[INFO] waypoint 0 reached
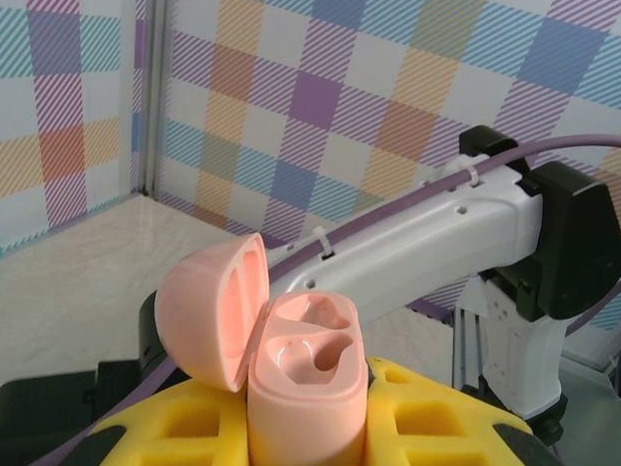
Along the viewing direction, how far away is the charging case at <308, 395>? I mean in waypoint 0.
5.8 centimetres
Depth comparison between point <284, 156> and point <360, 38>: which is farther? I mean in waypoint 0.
point <284, 156>
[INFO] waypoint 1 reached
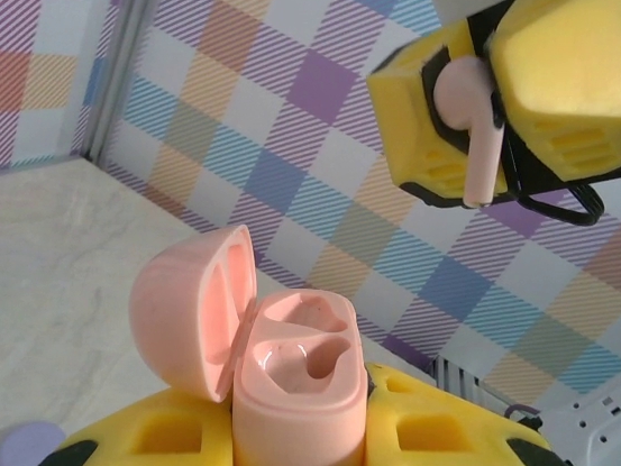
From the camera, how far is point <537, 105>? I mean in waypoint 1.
8.9 centimetres
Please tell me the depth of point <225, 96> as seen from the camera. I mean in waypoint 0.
78.7 centimetres
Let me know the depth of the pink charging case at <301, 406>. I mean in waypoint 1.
5.8 centimetres
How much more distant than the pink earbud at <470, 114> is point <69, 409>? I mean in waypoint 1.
29.0 centimetres
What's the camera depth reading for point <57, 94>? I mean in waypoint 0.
62.2 centimetres
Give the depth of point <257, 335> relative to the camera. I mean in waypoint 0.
7.9 centimetres
